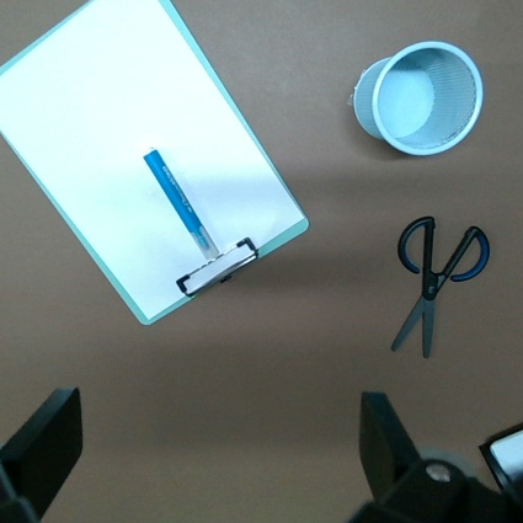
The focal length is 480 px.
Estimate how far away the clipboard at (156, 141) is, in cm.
51.5
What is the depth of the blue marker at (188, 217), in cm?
51.1
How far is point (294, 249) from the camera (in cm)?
52.0
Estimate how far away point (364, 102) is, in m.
0.429
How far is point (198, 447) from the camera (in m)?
0.582
